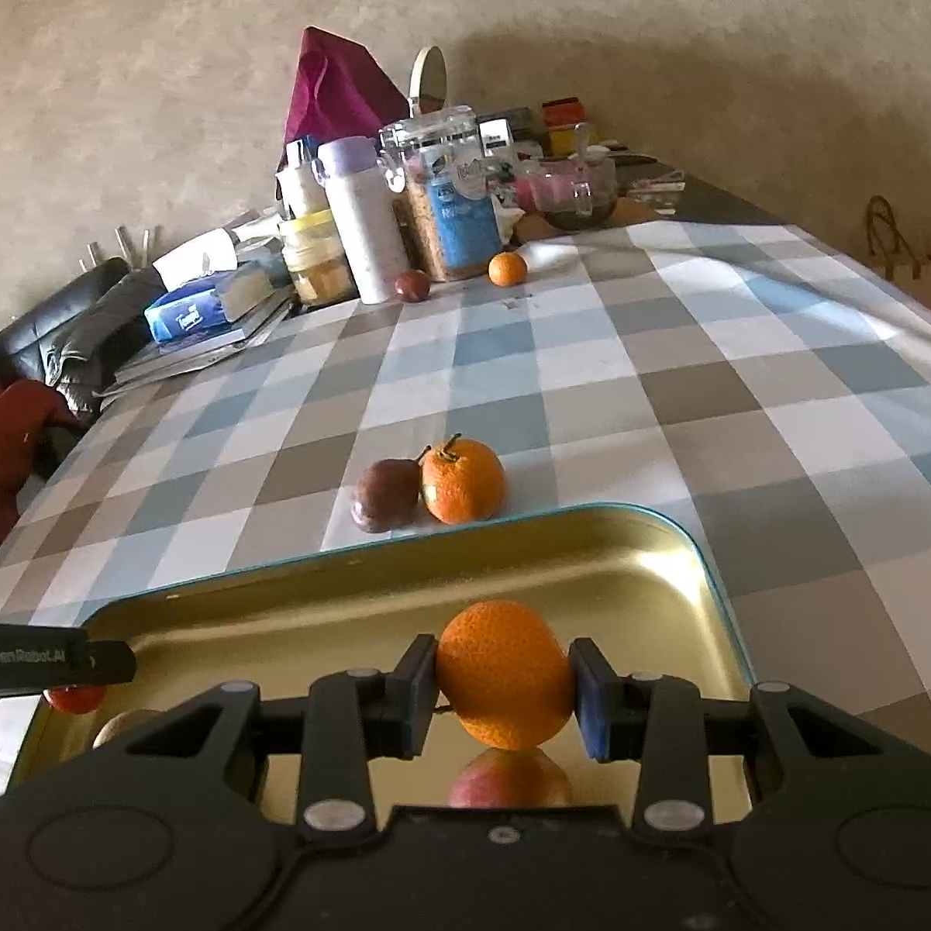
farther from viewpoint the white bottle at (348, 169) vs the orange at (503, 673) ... white bottle
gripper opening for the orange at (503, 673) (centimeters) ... 2.7
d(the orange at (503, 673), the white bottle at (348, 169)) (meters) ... 0.559
